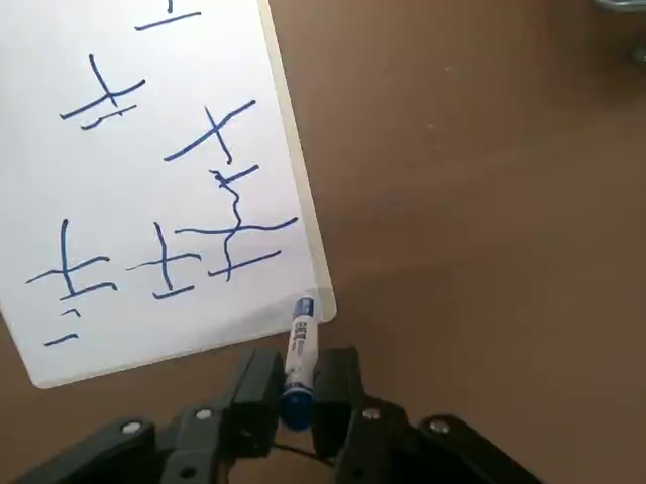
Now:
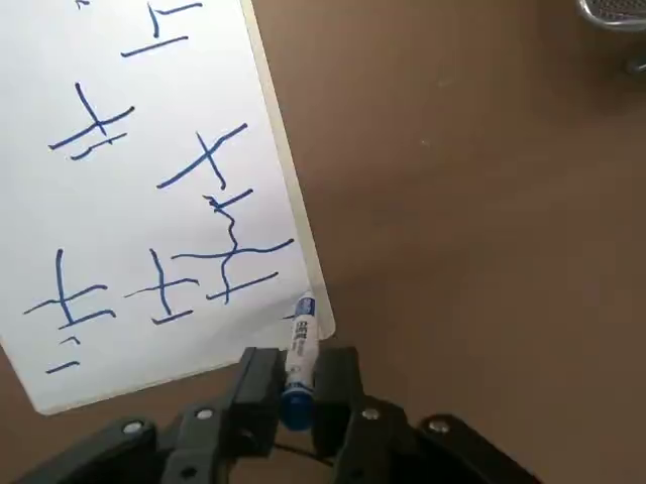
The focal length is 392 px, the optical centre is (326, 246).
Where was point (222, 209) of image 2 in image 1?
[227, 184]
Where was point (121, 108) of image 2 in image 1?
[133, 80]
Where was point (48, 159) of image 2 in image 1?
[58, 127]
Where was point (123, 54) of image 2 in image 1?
[137, 28]
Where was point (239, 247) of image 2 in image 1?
[243, 224]
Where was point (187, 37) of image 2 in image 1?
[200, 13]
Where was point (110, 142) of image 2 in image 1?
[120, 113]
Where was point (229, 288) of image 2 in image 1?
[231, 266]
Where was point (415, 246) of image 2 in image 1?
[419, 230]
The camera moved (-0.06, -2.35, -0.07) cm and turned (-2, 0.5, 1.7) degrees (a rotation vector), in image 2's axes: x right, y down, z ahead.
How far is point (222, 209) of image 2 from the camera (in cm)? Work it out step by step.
Same point in image 1: (227, 184)
Lens distortion: small
With the camera's turn undone = (227, 184) rotated by (2, -0.5, -1.7) degrees = (221, 173)
Shift in y = 173 - 209 = -36 px
Pixels from centre = 173 - 246 = -73 px
Depth = (focal length * move down - pixels from centre * move ahead) / shift = (392 * (-2.35) - (-73) * (-0.07)) / (-36) = (-921.2 - 5.11) / (-36) = -926.31 / (-36) = 25.7 cm
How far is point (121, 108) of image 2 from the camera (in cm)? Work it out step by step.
Same point in image 1: (133, 80)
Lens distortion: small
With the camera's turn undone = (133, 80) rotated by (2, -0.5, -1.7) degrees = (121, 69)
Shift in y = 69 - 108 = -39 px
Pixels from centre = 69 - 246 = -177 px
Depth = (focal length * move down - pixels from centre * move ahead) / shift = (392 * (-2.35) - (-177) * (-0.07)) / (-39) = (-921.2 - 12.39) / (-39) = -933.59 / (-39) = 23.9 cm
